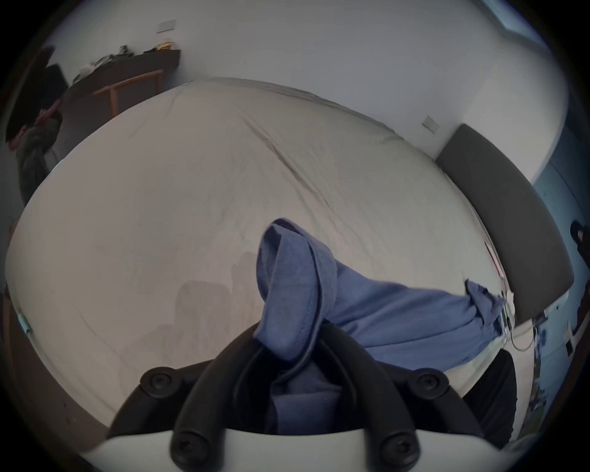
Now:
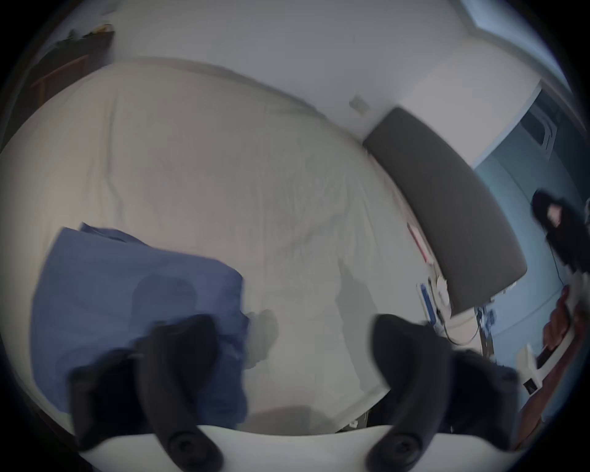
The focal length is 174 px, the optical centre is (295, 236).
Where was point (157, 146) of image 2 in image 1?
[348, 183]
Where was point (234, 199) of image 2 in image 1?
[415, 234]
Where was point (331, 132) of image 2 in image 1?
[416, 155]
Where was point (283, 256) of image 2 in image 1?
[445, 274]
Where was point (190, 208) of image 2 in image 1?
[401, 242]
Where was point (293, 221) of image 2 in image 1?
[441, 248]
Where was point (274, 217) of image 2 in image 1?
[434, 246]
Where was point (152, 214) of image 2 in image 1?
[385, 248]
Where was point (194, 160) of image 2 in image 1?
[380, 200]
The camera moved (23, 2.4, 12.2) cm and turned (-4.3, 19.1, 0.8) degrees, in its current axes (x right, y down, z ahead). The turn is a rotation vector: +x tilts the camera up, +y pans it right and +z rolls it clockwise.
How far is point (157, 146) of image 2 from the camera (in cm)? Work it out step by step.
Match in image 1: (348, 183)
Lens distortion: too large to triangulate
Depth by eye ~ 21.3 cm
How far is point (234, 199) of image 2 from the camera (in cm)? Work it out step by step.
Match in image 1: (415, 234)
Lens distortion: too large to triangulate
Depth by eye ~ 25.4 cm
